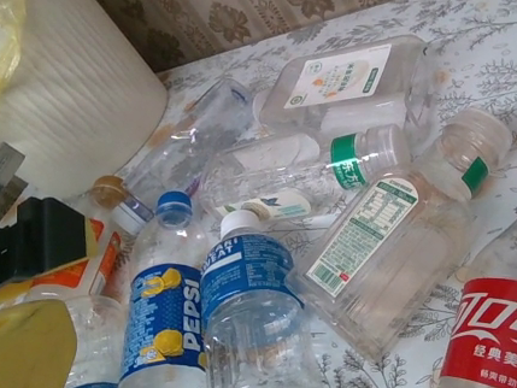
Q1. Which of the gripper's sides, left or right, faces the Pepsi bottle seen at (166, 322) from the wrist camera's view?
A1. Left.

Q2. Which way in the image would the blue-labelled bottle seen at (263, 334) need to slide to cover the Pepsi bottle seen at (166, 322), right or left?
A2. Left.

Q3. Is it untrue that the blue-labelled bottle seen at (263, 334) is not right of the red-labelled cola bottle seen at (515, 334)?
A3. No.

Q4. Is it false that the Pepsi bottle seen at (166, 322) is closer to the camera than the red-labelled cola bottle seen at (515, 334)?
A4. Yes.

